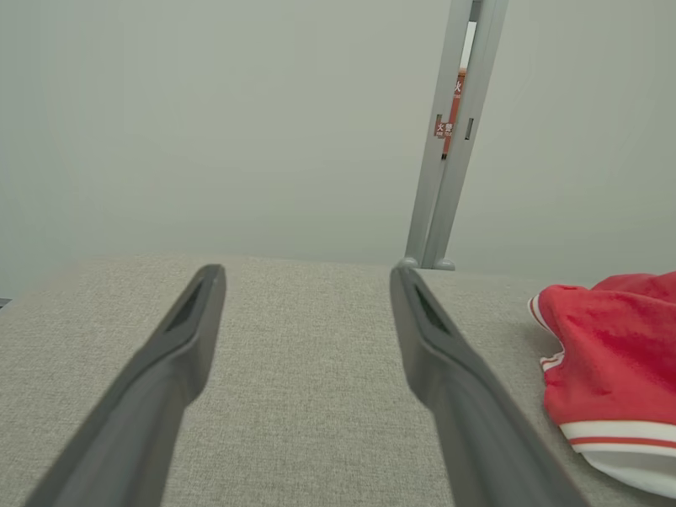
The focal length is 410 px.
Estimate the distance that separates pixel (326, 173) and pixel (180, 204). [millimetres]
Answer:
269 millimetres
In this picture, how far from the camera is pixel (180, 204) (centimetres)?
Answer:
72.5 centimetres
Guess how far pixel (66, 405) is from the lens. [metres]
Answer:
0.250 metres
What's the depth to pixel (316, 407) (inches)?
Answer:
10.6 inches
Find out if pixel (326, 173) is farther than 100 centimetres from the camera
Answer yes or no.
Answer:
No
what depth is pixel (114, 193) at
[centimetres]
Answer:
71.0 centimetres
